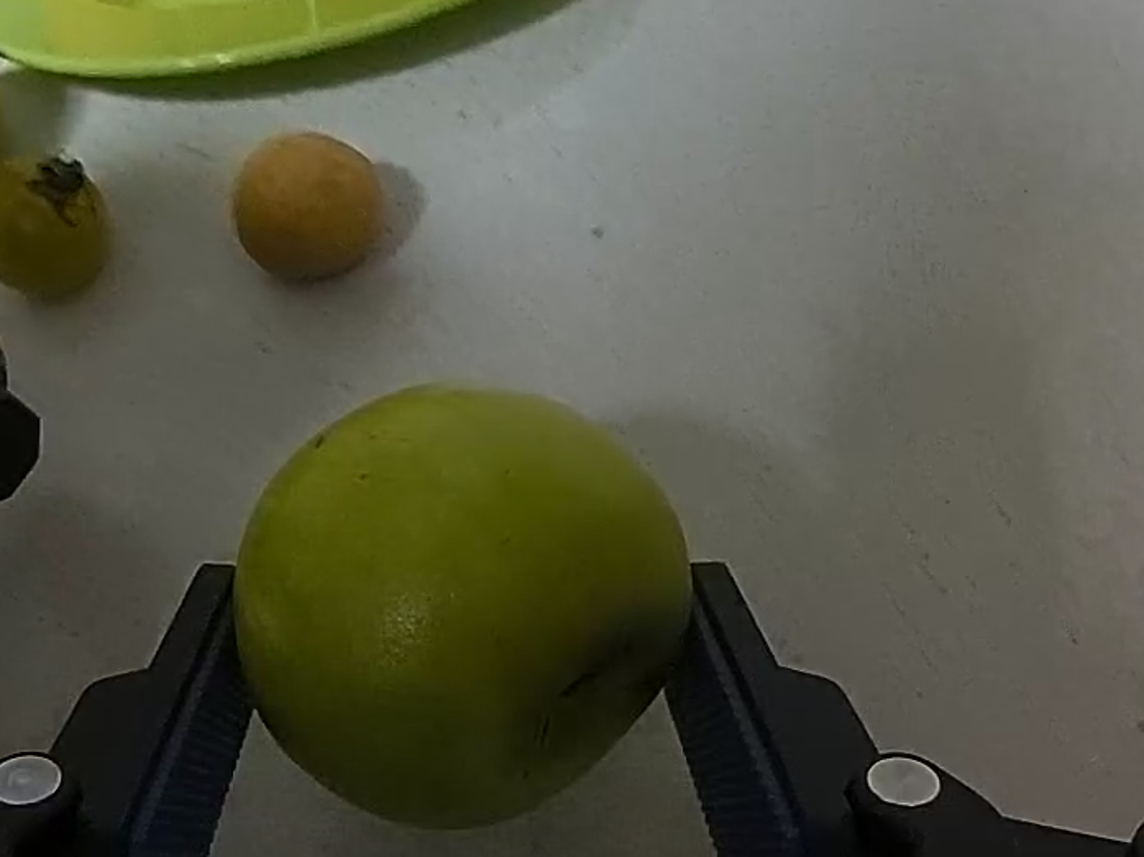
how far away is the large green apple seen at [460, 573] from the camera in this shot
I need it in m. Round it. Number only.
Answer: 0.09
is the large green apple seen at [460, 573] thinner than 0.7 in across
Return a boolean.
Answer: false
